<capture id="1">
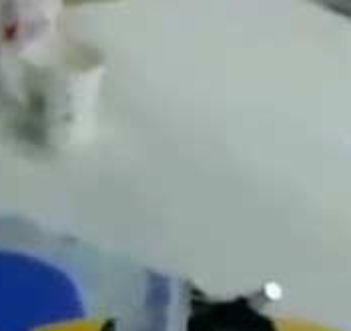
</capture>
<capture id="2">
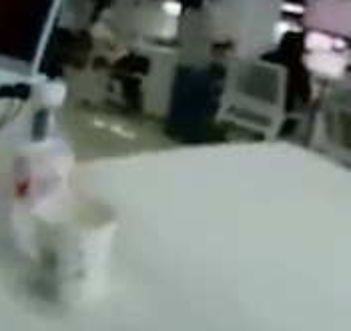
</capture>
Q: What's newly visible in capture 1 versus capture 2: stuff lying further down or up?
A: down
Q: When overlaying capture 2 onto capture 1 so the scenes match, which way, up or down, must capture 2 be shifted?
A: up
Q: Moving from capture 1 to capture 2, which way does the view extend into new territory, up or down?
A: up
